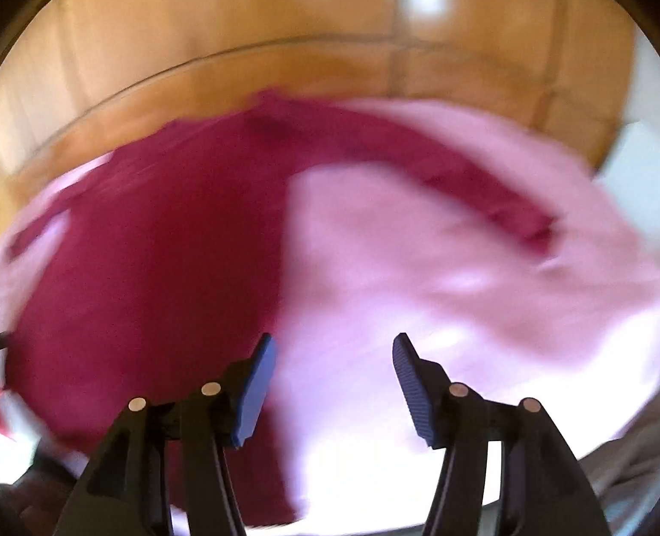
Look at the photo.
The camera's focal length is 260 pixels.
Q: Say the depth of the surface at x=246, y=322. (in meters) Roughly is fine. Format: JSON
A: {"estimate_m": 0.19}
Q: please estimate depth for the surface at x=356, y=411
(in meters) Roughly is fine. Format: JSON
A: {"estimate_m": 0.15}
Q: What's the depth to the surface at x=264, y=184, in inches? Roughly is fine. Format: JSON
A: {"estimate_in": 10}
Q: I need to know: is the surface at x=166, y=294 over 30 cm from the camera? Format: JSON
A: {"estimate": false}
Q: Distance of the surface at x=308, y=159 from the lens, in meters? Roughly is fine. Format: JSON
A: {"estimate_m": 0.28}
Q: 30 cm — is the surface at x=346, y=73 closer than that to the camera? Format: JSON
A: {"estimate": false}
